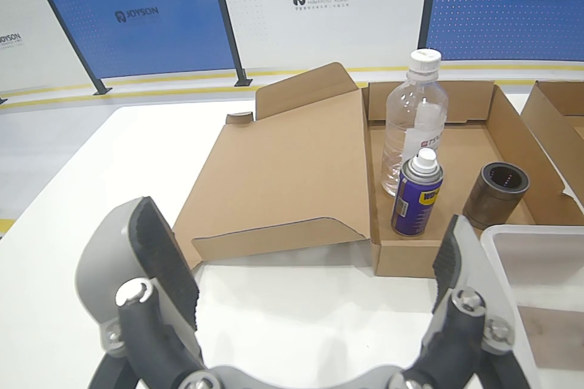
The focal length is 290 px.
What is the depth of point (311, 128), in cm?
45.7
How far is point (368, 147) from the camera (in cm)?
43.1
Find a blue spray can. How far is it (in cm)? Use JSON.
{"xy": [421, 176], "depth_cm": 28.8}
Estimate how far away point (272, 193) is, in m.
0.386
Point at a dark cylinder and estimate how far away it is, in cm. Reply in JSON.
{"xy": [500, 185], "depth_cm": 33.2}
